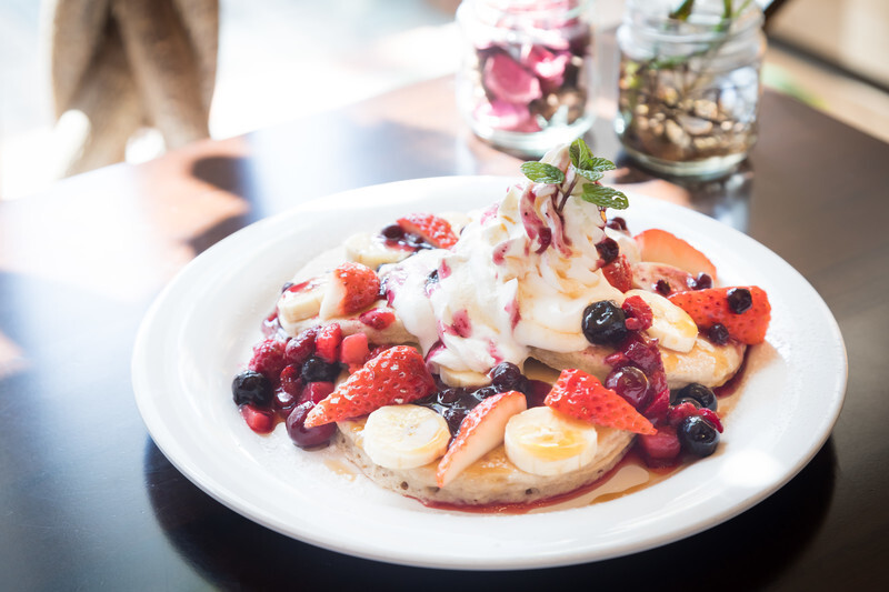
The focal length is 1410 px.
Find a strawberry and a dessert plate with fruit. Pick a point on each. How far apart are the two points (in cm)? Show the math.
Strawberry: at (377, 387), depth ≈ 50.4 cm
Dessert plate with fruit: at (489, 370), depth ≈ 51.5 cm
Difference across the image ≈ 4.1 cm
Depth difference = 51.5 − 50.4 = 1.1 cm
Straight-line distance = √(difference across the image² + depth difference²) = √(4.1² + 1.1²) = 4.2 cm
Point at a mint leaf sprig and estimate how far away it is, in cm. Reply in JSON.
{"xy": [580, 170], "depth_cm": 51.0}
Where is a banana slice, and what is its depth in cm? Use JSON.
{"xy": [549, 442], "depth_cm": 48.0}
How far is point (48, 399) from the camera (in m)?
0.549
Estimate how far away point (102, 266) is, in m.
0.634
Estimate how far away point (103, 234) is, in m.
0.658
